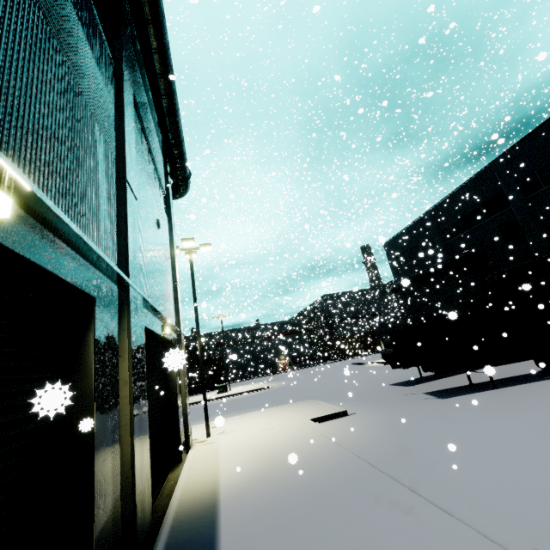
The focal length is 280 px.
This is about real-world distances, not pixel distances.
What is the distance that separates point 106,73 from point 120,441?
7.84m

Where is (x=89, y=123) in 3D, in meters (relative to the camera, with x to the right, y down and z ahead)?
(-3.34, -2.74, 4.96)

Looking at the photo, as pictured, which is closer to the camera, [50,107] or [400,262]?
[50,107]

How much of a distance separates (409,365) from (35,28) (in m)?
21.4

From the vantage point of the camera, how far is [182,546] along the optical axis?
505 centimetres

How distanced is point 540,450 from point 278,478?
6431 millimetres

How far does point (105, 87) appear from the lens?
6.16m

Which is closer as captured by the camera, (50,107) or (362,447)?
(50,107)

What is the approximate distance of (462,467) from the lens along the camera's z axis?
6.54 meters

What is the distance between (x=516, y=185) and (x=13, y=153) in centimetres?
2833

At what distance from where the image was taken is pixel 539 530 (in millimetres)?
4234

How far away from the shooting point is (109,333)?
4.73 metres

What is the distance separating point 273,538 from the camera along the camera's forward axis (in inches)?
189

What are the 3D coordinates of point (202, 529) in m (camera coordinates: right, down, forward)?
(-1.45, 5.09, 5.50)

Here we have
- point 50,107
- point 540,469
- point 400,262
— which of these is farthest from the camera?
point 400,262

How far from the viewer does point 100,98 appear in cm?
571

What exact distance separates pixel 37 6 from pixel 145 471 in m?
7.37

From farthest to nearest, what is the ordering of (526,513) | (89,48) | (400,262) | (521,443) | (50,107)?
(400,262) → (521,443) → (89,48) → (526,513) → (50,107)

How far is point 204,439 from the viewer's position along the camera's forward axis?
1279 centimetres

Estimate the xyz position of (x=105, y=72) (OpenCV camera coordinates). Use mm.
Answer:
(-3884, -4631, 6293)

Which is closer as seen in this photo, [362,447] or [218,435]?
[362,447]

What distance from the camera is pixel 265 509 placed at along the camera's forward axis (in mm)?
5805

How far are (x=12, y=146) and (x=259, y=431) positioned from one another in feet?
42.0
